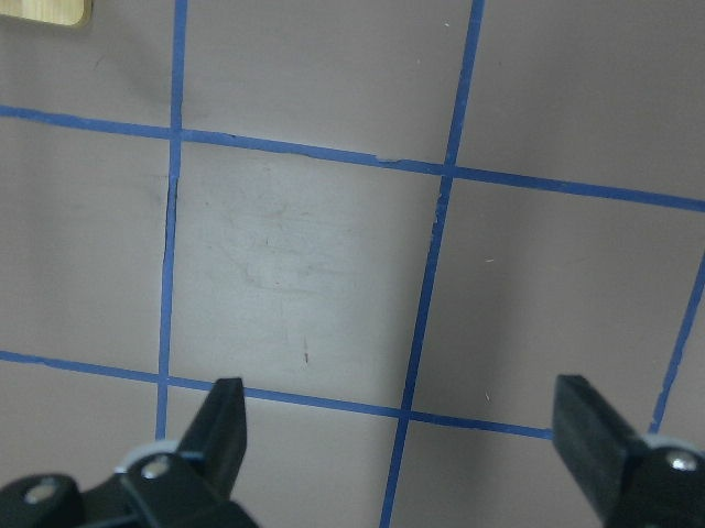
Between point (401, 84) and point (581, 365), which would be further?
point (581, 365)

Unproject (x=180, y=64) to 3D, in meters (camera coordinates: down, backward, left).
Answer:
(-0.168, -0.437, 0.154)

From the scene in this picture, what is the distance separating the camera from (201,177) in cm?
45.9

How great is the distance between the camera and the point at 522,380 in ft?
1.616

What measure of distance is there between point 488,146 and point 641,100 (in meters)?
0.131

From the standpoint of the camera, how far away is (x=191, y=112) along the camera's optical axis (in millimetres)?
446

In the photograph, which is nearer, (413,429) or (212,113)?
(212,113)

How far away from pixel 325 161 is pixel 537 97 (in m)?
0.186

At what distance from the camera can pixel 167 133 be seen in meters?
0.451

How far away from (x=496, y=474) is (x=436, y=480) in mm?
60

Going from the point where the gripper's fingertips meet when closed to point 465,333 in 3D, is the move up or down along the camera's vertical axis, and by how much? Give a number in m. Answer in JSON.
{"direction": "down", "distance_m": 0.029}

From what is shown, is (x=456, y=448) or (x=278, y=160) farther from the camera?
(x=456, y=448)

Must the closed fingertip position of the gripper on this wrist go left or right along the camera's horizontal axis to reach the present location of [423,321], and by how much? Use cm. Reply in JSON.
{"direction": "right", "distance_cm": 4.7}

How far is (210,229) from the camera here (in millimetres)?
470

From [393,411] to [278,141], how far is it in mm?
279

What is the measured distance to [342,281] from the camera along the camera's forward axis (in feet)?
1.562

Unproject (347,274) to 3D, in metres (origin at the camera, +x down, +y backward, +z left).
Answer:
(0.011, -0.474, 0.013)

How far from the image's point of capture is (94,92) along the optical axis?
0.445 metres

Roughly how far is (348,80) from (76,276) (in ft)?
1.022

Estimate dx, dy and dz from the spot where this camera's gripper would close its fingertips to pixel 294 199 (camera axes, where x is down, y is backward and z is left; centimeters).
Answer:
(-9.5, -30.1, 7.1)

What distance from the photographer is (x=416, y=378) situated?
49.7 centimetres

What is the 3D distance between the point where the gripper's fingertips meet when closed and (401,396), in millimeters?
356

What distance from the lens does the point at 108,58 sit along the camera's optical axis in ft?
1.438

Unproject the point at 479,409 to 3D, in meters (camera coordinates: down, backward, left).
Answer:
(0.144, -0.502, -0.115)

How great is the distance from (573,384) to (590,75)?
0.371 meters

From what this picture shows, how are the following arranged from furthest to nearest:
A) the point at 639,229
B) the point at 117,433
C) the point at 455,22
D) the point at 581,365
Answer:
the point at 117,433 → the point at 581,365 → the point at 639,229 → the point at 455,22

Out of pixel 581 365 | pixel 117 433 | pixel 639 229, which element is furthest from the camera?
pixel 117 433
